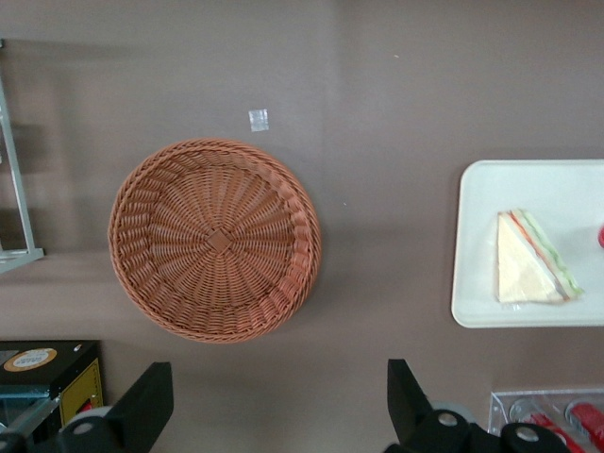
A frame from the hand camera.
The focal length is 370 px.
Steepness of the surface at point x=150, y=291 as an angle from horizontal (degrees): 61
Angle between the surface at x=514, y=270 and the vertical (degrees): 86
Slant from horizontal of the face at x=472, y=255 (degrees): 1
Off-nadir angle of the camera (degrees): 10
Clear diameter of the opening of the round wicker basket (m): 0.28
